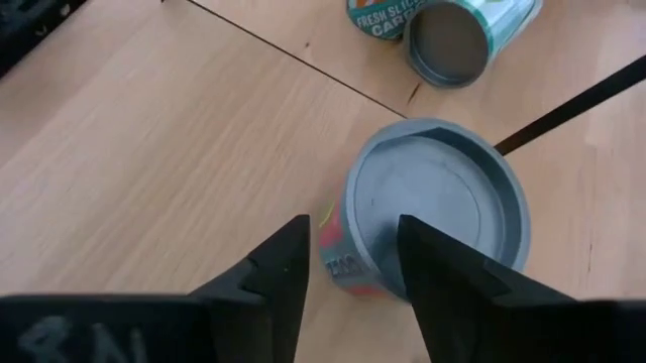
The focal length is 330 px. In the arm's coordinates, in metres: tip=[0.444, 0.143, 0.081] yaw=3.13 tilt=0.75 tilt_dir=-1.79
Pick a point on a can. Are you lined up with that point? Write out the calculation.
Can: pixel (429, 172)
Where the gripper would land if it went straight down: (352, 234)
Error right in the image ≈ 0.028 m
Error up in the image ≈ 0.021 m
Image right, in the arm's axes = (cos(yaw), sin(yaw)) = (cos(3.13), sin(3.13)) = (-1.000, 0.012)
Image up, in the arm's axes = (-sin(yaw), cos(yaw)) = (-0.012, -1.000)
Move = error right × image right + error up × image up = 0.028 × (-1.000, 0.012) + 0.021 × (-0.012, -1.000) = (-0.028, -0.021) m
Target = tip + move = (0.444, 0.143) + (-0.028, -0.021) = (0.416, 0.122) m
Length of the move = √((-0.028)² + (-0.021)²) = 0.035 m
Lined up (within 0.02 m)? 0.035 ≥ 0.02, so no
